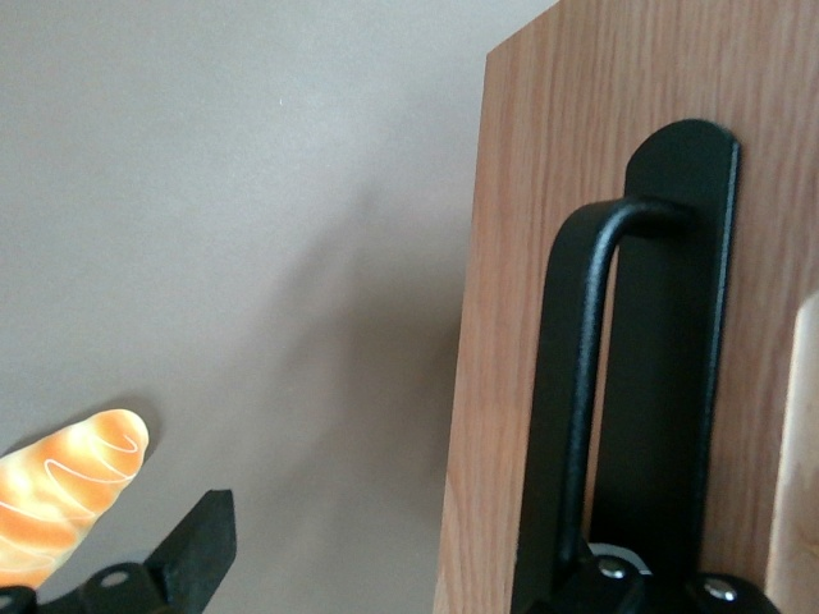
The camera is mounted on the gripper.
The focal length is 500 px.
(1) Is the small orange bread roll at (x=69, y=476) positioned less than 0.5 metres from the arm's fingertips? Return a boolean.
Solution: true
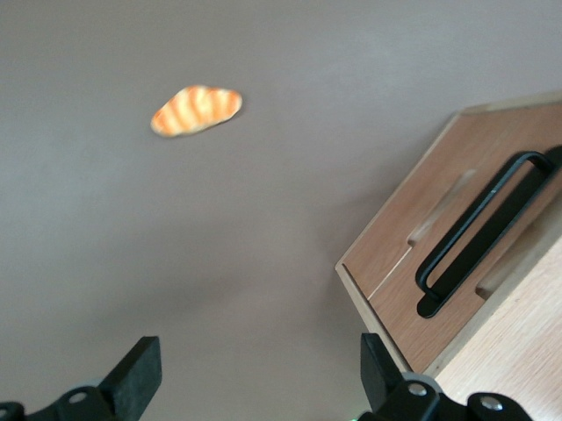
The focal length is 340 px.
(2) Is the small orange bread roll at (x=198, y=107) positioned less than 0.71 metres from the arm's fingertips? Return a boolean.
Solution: true
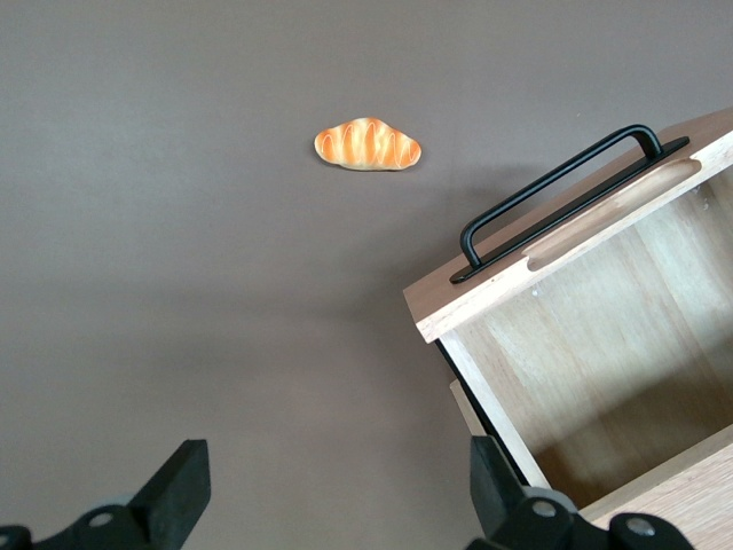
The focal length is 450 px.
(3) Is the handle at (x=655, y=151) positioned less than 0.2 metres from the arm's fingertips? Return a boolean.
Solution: false
